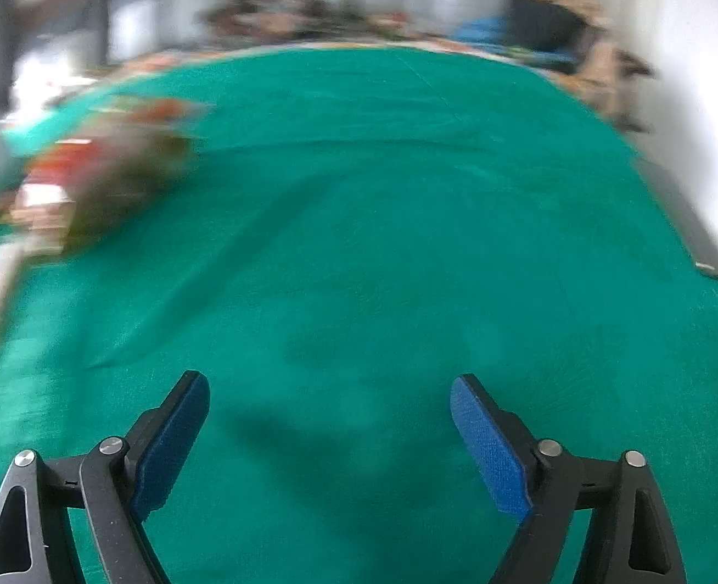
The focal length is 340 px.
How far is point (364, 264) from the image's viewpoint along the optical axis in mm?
169

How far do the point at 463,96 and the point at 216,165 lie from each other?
28.1 centimetres

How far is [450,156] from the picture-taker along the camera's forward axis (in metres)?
0.237

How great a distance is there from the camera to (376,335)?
0.475 ft

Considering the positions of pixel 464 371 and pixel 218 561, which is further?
pixel 464 371

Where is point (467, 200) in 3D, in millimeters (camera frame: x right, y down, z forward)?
(71, -57, 204)

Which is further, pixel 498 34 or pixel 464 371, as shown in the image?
pixel 498 34

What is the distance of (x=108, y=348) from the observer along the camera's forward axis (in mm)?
131

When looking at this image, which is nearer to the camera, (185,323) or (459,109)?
(185,323)

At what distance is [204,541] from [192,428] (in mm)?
46

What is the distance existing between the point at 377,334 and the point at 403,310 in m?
0.017

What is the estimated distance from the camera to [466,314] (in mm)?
153

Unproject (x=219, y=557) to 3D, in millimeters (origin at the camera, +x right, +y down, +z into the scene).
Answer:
(-46, 95, 85)

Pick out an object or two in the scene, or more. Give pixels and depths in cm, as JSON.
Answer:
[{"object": "snacks", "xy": [73, 195], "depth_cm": 13.5}]

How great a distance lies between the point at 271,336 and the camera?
0.142 metres

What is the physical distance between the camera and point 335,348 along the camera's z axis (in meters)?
0.141

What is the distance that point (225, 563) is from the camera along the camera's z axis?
3.31 inches

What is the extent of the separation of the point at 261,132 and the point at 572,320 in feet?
0.863
